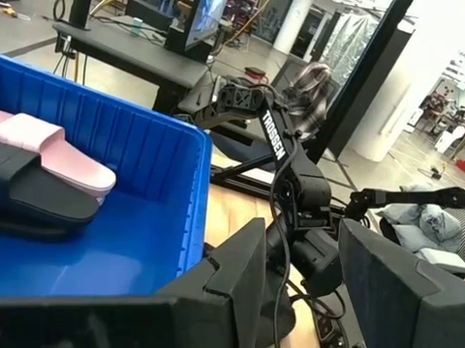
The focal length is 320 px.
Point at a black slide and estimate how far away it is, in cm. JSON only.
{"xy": [21, 203], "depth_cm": 45.5}
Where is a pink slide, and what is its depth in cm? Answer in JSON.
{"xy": [21, 130], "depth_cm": 50.9}
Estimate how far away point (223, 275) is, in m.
0.066
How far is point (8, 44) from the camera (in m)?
2.423
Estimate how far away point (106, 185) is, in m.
0.559
